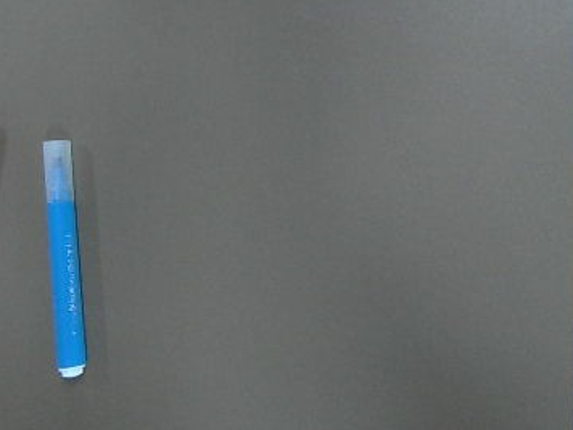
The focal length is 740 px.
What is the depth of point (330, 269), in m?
0.415
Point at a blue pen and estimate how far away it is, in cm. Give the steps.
Position in the image: (70, 326)
Edges: (57, 140), (72, 378)
Apparent size = √((72 − 57)² + (378 − 140)²) = 238 px
Actual size ≈ 13.4 cm
Depth = focal length × actual size / apparent size = 740 × 13.4 / 238 = 41.7 cm
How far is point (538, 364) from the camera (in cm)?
40.2
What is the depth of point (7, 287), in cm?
43.3
